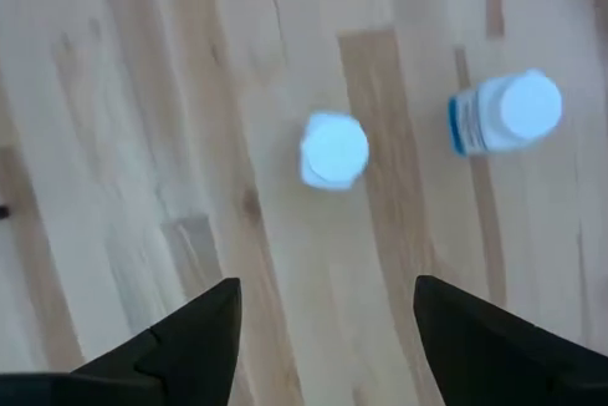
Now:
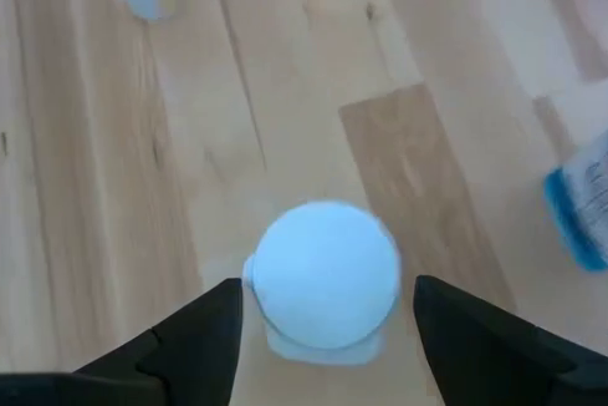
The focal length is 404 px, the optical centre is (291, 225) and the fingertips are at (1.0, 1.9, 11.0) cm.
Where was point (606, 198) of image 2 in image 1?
[469, 121]
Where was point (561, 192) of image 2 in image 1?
[453, 111]
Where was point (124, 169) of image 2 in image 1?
[193, 61]
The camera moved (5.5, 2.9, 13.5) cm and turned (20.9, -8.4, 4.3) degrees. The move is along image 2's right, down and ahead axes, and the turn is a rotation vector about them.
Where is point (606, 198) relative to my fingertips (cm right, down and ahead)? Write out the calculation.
Same point in image 1: (469, 121)
Lens distortion: small
Without the rotation = (469, 121) rotated by (-20.9, 8.4, -4.3) degrees = (535, 253)
Disparity in x = 535 - 606 = -71 px
Pixels from centre = 535 - 291 = 244 px
Depth = (focal length * move right - pixels from centre * move ahead) / disparity = (404 * 5.5 - 244 * 13.5) / (-71) = (2222 - 3294) / (-71) = -1072 / (-71) = 15.1 cm
Right of the camera = (x - centre x) * depth / focal length = (606 - 291) * 15.1 / 404 = 11.8 cm
Down from the camera = (y - centre y) * depth / focal length = (198 - 225) * 15.1 / 404 = -1.0 cm
From the fingertips = (right, down, depth) - fingertips = (11.8, -1.0, 15.1) - (1.0, 1.9, 11.0) = (10.8, -2.9, 4.1) cm
If I closed now, would that point be between the fingertips? no
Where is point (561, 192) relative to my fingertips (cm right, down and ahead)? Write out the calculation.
Same point in image 1: (453, 111)
Lens distortion: small
Without the rotation = (453, 111) rotated by (-20.9, 8.4, -4.3) degrees = (515, 244)
Disparity in y = 244 - 192 = 52 px
Pixels from centre = 244 - 225 = 19 px
Depth = (focal length * move down - pixels from centre * move ahead) / disparity = (404 * 2.9 - 19 * 13.5) / 52 = (1171.6 - 256.5) / 52 = 915.1 / 52 = 17.6 cm
Right of the camera ~ 11.9 cm
Down from the camera ~ -1.5 cm
From the fingertips = (right, down, depth) - fingertips = (11.9, -1.5, 17.6) - (1.0, 1.9, 11.0) = (10.9, -3.4, 6.6) cm
If I closed now, would that point be between the fingertips? no
